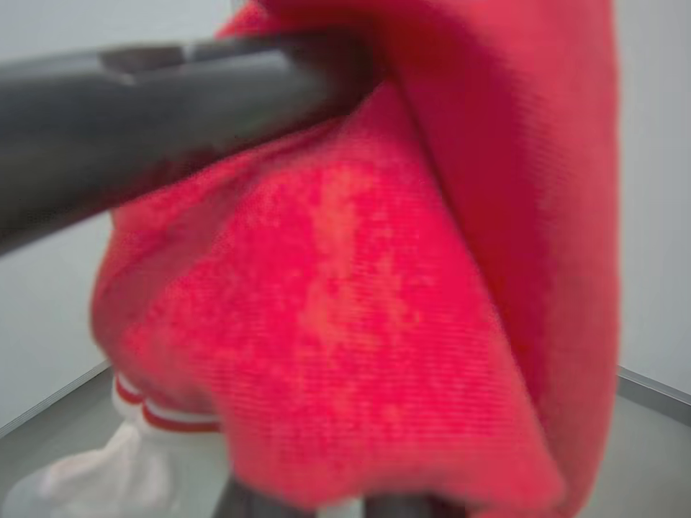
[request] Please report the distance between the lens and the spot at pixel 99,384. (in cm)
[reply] 57.9 centimetres
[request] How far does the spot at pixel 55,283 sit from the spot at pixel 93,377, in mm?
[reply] 187 millimetres
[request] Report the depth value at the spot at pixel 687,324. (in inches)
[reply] 20.9 inches
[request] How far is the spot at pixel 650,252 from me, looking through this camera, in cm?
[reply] 52.6 centimetres
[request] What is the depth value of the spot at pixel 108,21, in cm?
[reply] 47.3 centimetres
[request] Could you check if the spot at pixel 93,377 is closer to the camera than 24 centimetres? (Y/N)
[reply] N
